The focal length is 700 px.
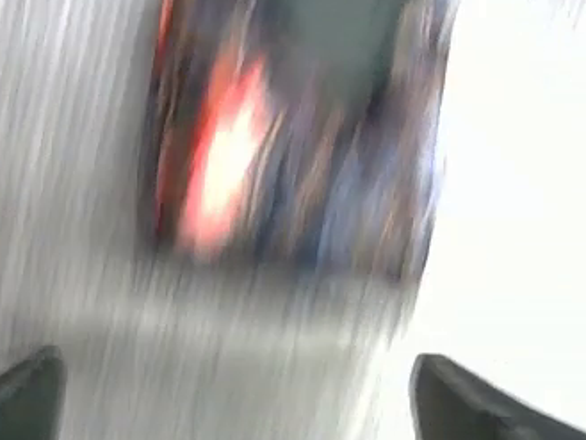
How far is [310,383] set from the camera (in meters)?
0.17

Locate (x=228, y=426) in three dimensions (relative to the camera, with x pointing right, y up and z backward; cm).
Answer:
(-1.5, -5.0, -16.4)

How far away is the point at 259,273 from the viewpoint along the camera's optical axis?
15.8cm

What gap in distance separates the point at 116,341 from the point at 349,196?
6.1 cm

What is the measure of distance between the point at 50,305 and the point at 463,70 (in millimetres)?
105

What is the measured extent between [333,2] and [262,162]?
0.03 metres

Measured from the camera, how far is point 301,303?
0.535ft

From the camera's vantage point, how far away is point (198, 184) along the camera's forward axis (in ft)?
0.43

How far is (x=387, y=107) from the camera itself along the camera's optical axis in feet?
0.43

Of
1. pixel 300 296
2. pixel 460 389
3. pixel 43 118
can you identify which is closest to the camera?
pixel 460 389

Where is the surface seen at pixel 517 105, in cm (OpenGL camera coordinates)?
(5.3, 2.7, -17.0)

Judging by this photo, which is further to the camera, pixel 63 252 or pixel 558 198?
pixel 558 198

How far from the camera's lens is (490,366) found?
18.4 centimetres

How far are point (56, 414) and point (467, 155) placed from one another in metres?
0.11

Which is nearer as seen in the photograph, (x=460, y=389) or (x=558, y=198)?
(x=460, y=389)

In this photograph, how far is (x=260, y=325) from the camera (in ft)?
0.53

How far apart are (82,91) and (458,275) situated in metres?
0.10

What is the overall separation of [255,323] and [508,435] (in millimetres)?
76

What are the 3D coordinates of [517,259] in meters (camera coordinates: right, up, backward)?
(0.056, -0.010, -0.179)

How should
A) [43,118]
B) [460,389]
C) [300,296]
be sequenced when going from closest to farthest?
1. [460,389]
2. [43,118]
3. [300,296]

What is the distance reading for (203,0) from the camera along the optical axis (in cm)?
13.1

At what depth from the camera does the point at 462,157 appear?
168 millimetres

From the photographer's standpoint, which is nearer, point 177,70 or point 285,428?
point 177,70
